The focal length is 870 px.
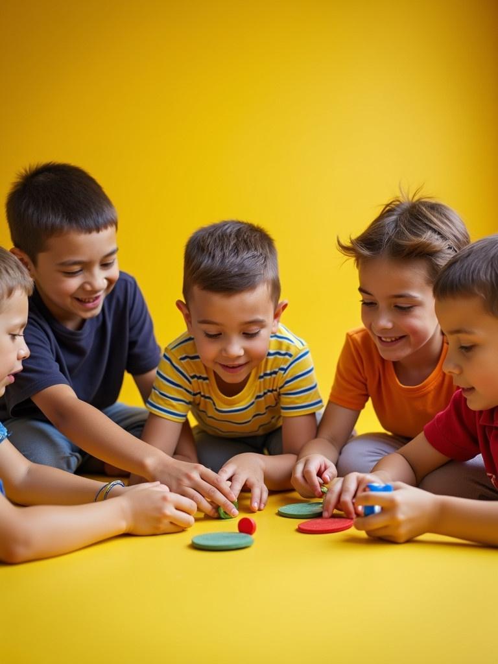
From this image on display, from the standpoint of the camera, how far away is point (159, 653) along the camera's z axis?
102 centimetres

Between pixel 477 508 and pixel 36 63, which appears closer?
pixel 477 508

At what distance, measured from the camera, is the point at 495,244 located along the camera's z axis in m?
1.36

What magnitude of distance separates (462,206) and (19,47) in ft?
5.27

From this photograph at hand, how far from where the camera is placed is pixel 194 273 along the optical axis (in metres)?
1.73

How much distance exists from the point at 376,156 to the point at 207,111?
62 cm

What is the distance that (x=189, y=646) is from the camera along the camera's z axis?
1038 mm

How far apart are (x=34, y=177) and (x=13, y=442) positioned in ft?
1.99

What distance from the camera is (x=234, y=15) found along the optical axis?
2.96 meters

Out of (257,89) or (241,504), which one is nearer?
(241,504)

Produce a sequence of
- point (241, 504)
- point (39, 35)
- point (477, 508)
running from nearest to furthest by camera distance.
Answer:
point (477, 508) → point (241, 504) → point (39, 35)

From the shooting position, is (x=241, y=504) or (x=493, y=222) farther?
(x=493, y=222)

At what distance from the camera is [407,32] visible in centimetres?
304

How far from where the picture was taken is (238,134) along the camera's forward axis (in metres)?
3.01

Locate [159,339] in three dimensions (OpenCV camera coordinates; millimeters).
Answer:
(-312, 26, 3051)

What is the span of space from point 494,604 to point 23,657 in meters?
0.60

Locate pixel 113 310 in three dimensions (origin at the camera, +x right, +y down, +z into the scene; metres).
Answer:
(-0.33, -0.05, 2.12)

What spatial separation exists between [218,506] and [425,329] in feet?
1.74

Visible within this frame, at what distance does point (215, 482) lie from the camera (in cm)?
158

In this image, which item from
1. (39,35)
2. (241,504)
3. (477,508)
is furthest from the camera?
(39,35)

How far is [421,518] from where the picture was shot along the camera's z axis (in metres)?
1.32

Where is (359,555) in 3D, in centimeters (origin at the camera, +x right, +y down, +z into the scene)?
(17, 34, 133)

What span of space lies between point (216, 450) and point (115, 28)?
160 centimetres
